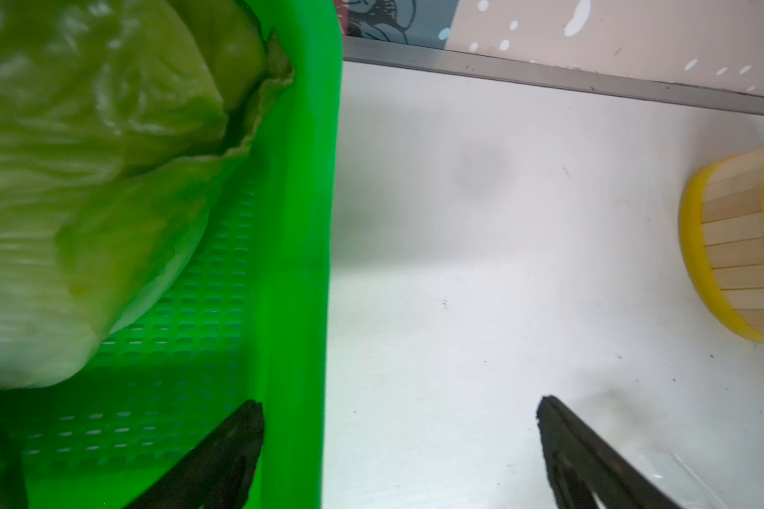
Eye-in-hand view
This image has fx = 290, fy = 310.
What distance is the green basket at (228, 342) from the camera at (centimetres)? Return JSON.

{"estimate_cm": 16.2}

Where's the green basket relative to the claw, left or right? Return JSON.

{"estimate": "left"}

